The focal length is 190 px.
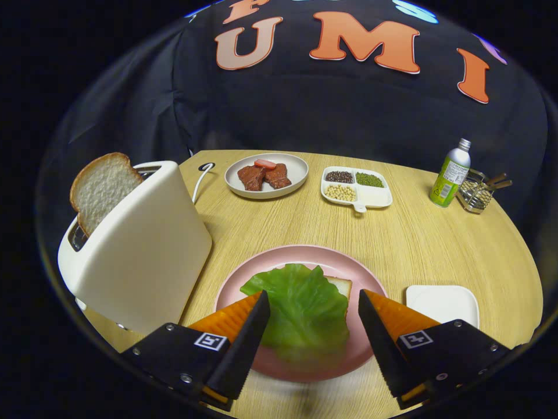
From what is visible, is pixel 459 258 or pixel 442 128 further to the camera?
pixel 442 128

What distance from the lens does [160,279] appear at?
168 millimetres

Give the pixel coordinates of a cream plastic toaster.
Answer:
(140,256)

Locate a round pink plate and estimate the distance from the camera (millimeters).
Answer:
[286,259], 246 millimeters

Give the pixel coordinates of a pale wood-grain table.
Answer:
(402, 244)

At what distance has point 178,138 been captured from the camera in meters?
0.787

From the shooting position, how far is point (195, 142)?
842 millimetres

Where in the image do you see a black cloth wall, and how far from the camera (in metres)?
[309, 110], 0.581 metres

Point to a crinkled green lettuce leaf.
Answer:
(302,308)

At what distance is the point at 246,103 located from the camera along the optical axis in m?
0.644

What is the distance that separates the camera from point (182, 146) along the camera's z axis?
2.722ft

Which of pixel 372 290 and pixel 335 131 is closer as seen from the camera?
pixel 372 290

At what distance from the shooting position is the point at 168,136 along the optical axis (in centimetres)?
74.0

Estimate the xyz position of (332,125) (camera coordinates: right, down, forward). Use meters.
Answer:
(0.172, -0.340, 0.588)

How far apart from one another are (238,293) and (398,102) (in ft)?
2.302

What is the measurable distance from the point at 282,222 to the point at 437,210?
1.152ft

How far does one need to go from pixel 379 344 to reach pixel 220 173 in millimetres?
547

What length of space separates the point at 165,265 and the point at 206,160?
0.522 m

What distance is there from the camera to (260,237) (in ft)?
1.028

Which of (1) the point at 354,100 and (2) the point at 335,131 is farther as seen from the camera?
(2) the point at 335,131

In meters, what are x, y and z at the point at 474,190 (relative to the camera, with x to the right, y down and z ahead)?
(0.479, -0.067, 0.283)

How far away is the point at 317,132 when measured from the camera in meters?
0.628
